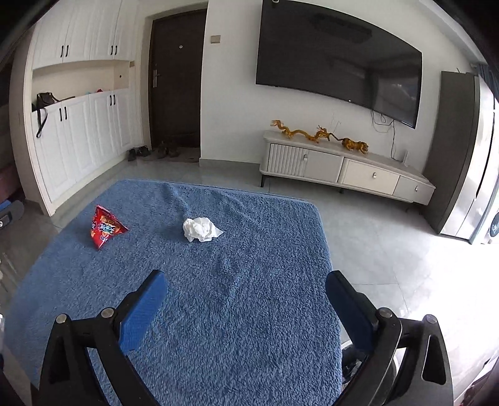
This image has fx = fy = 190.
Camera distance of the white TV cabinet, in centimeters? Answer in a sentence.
The z-distance from the camera to the white TV cabinet is 133.1 cm.
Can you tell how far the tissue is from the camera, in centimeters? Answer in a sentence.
Along the camera's viewing axis, the tissue is 32.7 cm out.
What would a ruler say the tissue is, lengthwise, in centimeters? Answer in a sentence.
The longest measurement of the tissue is around 7.1 cm.
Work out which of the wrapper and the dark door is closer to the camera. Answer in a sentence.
Depth-wise, of the wrapper and the dark door, the nearer is the wrapper.
